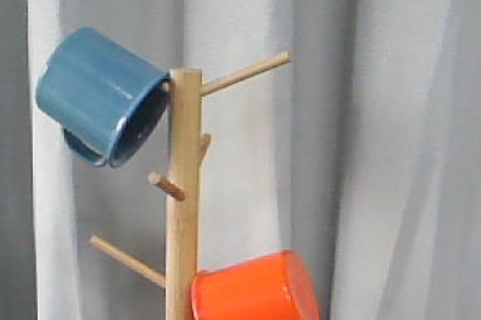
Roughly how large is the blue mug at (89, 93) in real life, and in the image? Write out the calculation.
Real size ≈ 7.9 cm
Opposite edges: (47, 69), (150, 130)
Apparent size = √((150 - 47)² + (130 - 69)²) = 120 px
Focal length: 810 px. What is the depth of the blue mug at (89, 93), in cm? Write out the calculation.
Depth = focal length · real size / apparent size = 810 · 7.9 / 120 = 53.3 cm
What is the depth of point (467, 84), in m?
0.605
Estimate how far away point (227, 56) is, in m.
0.651
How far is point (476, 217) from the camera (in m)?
0.641
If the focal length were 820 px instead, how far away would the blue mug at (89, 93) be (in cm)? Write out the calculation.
Depth = focal length · real size / apparent size = 820 · 7.9 / 120 = 54.0 cm
